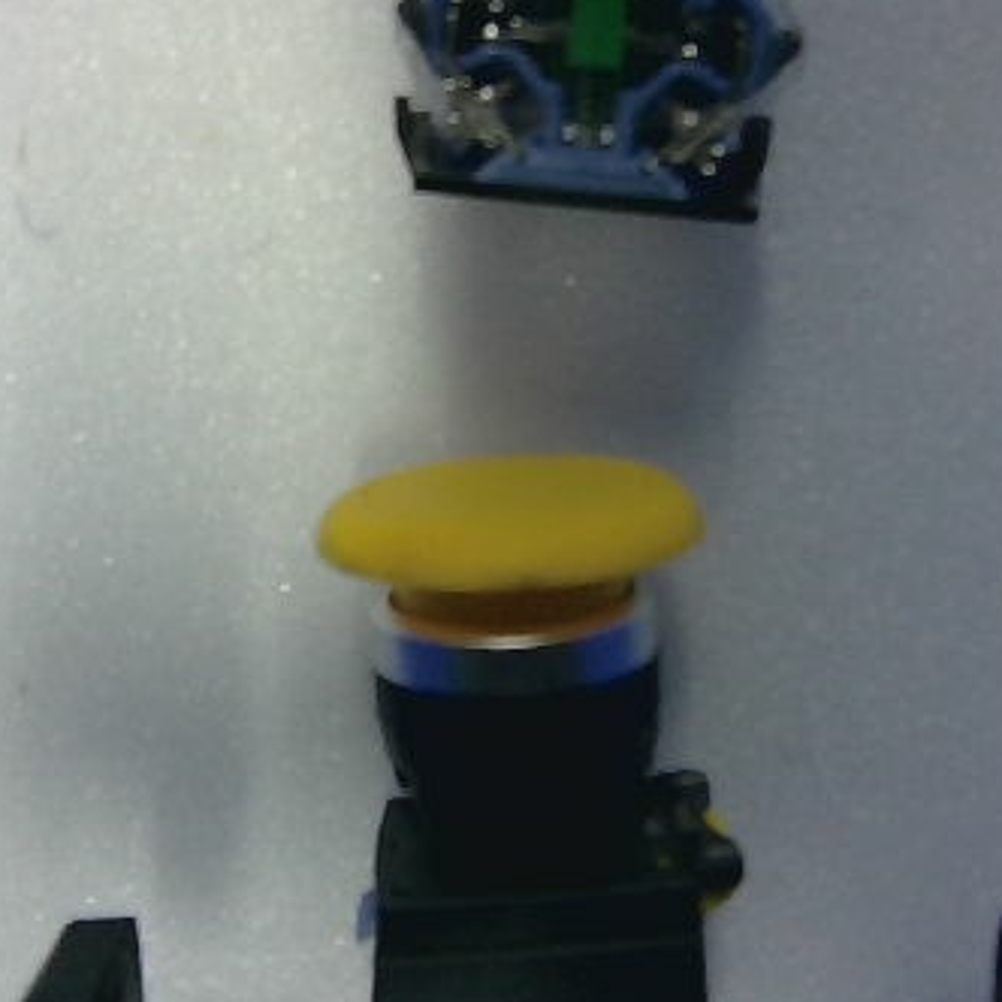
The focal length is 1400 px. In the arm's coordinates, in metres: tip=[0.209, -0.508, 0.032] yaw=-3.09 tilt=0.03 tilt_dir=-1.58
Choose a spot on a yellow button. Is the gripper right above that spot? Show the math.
Yellow button: at (481, 526)
Where the gripper would land: (581, 945)
Error right in the image ≈ -0.010 m
Error up in the image ≈ 0.051 m
Image right, in the arm's axes = (cos(yaw), sin(yaw)) = (cos(-3.09), sin(-3.09)) = (-0.999, -0.052)
Image up, in the arm's axes = (-sin(yaw), cos(yaw)) = (0.052, -0.999)
Move = error right * image right + error up * image up = -0.010 * (-0.999, -0.052) + 0.051 * (0.052, -0.999) = (0.013, -0.050) m
Goal = tip + move = (0.209, -0.508) + (0.013, -0.050) = (0.222, -0.558) m
Distance to move = sqrt(0.013^2 + (-0.050)^2) = 0.052 m
Lined up (within 0.02 m)? 0.052 >= 0.02, so no
